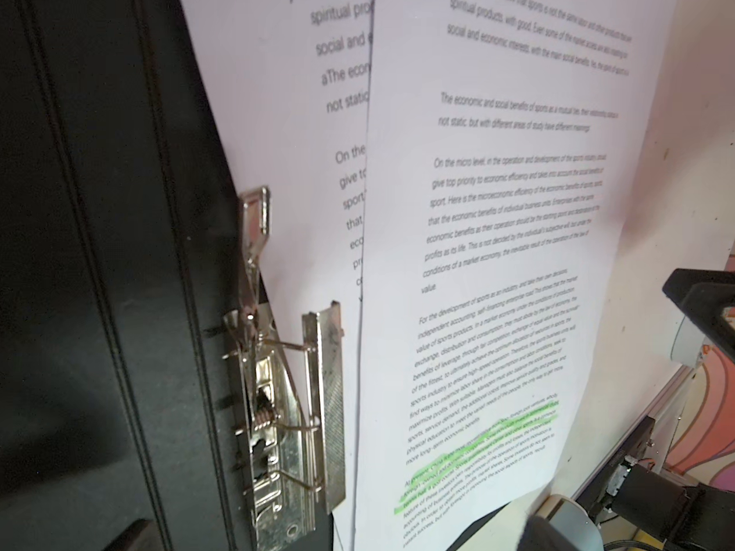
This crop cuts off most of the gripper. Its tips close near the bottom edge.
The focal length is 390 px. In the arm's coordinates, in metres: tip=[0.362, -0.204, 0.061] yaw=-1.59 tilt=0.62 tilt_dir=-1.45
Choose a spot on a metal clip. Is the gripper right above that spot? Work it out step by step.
Metal clip: pixel (291, 444)
Spot straight below the gripper: (248, 445)
Error right in the image: about 0.017 m
Error up in the image: about -0.008 m
Image right, in the arm's axes = (cos(yaw), sin(yaw)) = (cos(-1.59), sin(-1.59)) = (-0.019, -1.000)
Image up, in the arm's axes = (-sin(yaw), cos(yaw)) = (1.000, -0.019)
Move = error right * image right + error up * image up = 0.017 * (-0.019, -1.000) + (-0.008) * (1.000, -0.019) = (-0.008, -0.017) m
Target = tip + move = (0.362, -0.204) + (-0.008, -0.017) = (0.354, -0.221) m
Length of the move = sqrt((-0.008)^2 + (-0.017)^2) = 0.019 m
Lined up (within 0.02 m)? 0.019 < 0.02, so yes
